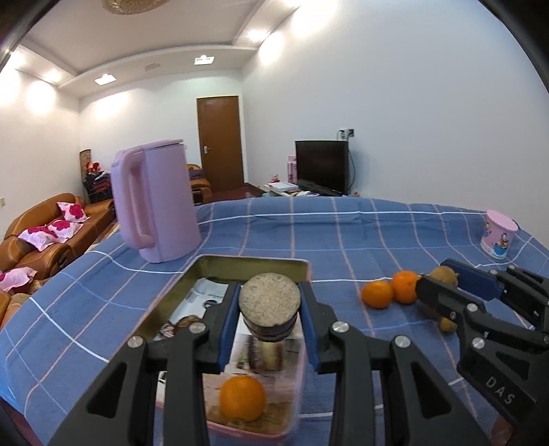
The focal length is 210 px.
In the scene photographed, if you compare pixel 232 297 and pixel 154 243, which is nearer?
pixel 232 297

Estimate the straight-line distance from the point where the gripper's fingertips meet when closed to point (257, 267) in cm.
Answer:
13.8

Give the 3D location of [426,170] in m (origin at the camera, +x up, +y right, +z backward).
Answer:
(0.397, 0.972, -0.980)

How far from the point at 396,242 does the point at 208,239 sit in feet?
1.263

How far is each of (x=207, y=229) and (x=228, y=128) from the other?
4.164 metres

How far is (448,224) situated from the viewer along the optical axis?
35.3 centimetres

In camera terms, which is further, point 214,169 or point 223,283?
point 214,169

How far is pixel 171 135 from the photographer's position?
3.480 meters

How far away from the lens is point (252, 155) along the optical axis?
391.2cm

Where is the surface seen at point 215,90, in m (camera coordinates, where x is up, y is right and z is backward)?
(2.985, -1.093, -3.489)

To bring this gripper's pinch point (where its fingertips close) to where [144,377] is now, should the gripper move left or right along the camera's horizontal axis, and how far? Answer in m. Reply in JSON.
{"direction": "left", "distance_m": 0.043}

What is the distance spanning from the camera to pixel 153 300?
9.90 inches

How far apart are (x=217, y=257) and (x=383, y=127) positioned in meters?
1.503

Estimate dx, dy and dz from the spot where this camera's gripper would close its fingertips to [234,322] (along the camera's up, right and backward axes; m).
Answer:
(-0.008, -0.016, 0.036)

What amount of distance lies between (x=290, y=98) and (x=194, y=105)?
2358 millimetres

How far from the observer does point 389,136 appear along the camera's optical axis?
117.3 centimetres

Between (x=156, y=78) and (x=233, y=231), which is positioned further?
(x=156, y=78)

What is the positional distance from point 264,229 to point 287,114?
8.174 ft

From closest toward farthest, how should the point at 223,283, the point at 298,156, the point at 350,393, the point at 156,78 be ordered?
the point at 350,393 < the point at 223,283 < the point at 298,156 < the point at 156,78

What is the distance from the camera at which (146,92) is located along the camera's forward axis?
292.7cm

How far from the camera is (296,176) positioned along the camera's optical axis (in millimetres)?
2211

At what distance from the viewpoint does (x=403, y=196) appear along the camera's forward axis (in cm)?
120.8

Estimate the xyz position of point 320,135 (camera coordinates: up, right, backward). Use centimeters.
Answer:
(100.0, 52.0, -190.3)

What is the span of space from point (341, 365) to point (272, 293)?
0.188 ft

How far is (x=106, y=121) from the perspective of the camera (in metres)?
2.771

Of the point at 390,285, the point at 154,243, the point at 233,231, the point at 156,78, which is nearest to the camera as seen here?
the point at 390,285

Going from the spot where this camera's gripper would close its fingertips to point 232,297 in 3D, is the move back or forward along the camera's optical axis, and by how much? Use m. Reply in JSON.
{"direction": "back", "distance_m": 0.026}
